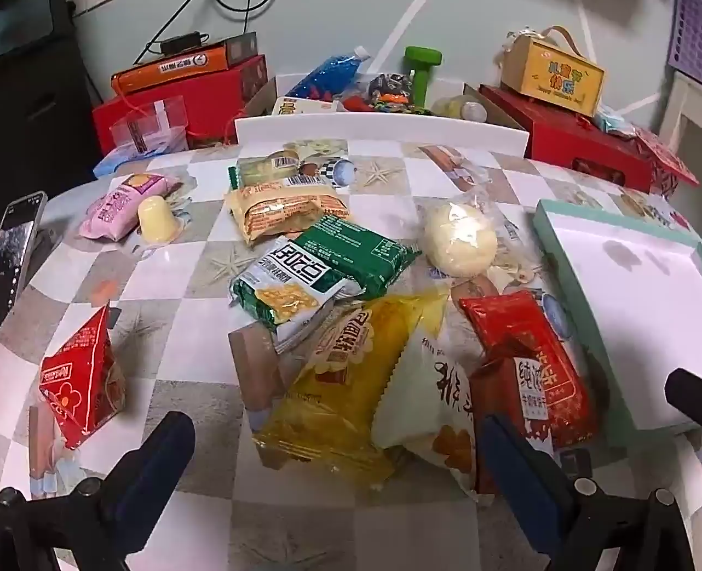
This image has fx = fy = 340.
Prompt: From the camera, how far is point column 518, row 216? (Unit: centimetres) Format: JSON
Response: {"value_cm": 30.7}

Prompt: Point column 198, row 211 — depth? (Unit: centimetres) Format: JSON
Response: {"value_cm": 30.0}

Prompt: Work out which of point column 312, row 495 and point column 161, row 286 is closer to the camera. Format: JSON
Response: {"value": "point column 312, row 495"}

Prompt: What's the distance to point column 99, row 156 from the camera position? (Unit: centimetres) Format: JSON
Response: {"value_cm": 48.0}

Prompt: How far is point column 161, row 286 from point column 198, row 211? (Unit: centimetres) Format: JSON
Response: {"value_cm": 10.0}

Prompt: Can you tell how far point column 95, row 97 is from the camera? (Unit: centimetres) Format: JSON
Response: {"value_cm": 50.3}

Prompt: Does point column 186, row 188 fall at a range of less than 50cm from the camera? Format: JSON
Response: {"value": true}

